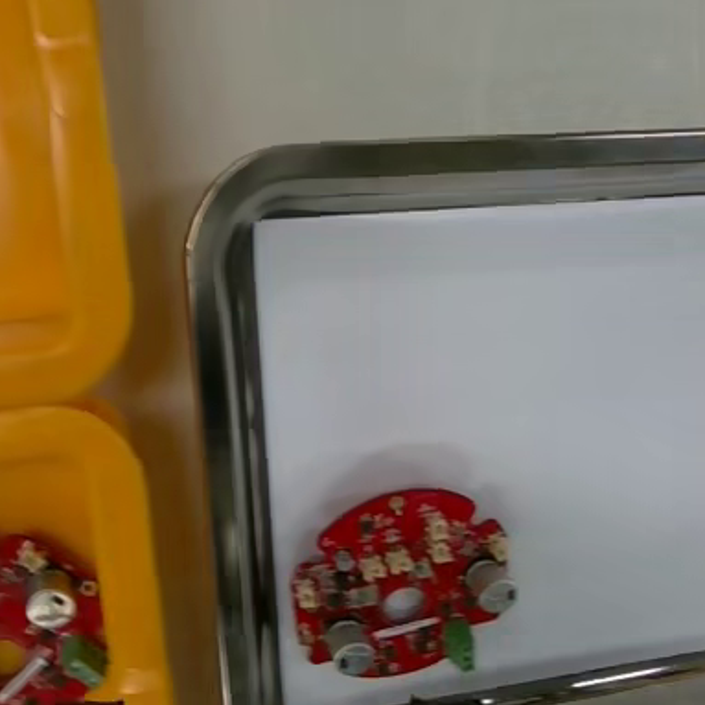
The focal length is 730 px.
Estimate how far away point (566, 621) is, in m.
0.323
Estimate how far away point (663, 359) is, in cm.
30.9
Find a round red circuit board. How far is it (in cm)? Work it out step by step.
Location: (402, 580)
Endpoints: (293, 591), (504, 574)
Apparent size = √((504 − 293)² + (591 − 574)²) = 212 px
Actual size ≈ 8.4 cm
Depth = focal length × actual size ÷ apparent size = 730 × 8.4 ÷ 212 = 28.9 cm
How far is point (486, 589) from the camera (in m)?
0.284
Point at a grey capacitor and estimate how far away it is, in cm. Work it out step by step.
Location: (350, 647)
Endpoints: (337, 623), (362, 672)
Apparent size = √((362 − 337)² + (672 − 623)²) = 55 px
Actual size ≈ 2.1 cm
Depth = focal length × actual size ÷ apparent size = 730 × 2.1 ÷ 55 = 27.9 cm
